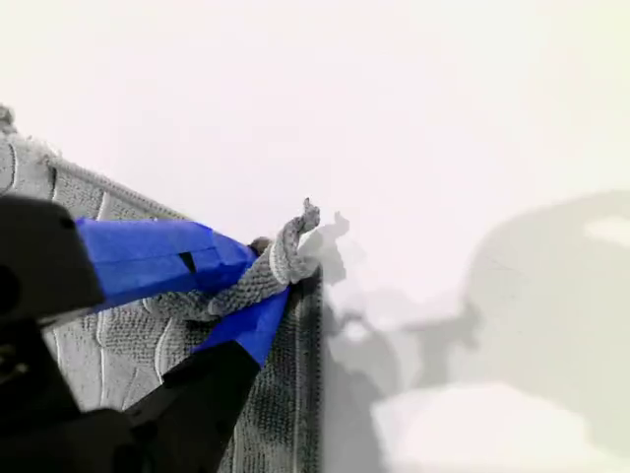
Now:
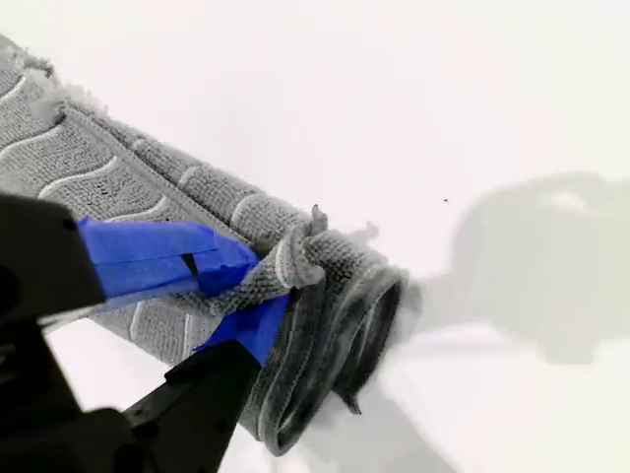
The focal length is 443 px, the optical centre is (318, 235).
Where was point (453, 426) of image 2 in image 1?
out of view
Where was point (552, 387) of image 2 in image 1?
out of view
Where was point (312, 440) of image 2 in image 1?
out of view
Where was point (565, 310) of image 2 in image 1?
out of view
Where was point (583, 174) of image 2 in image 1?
out of view
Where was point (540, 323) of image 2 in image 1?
out of view
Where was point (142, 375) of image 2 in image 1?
out of view
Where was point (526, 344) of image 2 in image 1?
out of view
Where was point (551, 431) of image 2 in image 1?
out of view
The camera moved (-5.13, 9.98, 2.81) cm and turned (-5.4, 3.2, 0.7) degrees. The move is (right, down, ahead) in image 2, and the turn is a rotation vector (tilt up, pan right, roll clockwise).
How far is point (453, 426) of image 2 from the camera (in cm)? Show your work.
Match in image 1: out of view, so can't triangulate
Estimated depth ≈ 17.9 cm
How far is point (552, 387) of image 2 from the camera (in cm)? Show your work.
Match in image 1: out of view, so can't triangulate
Estimated depth ≈ 15.8 cm
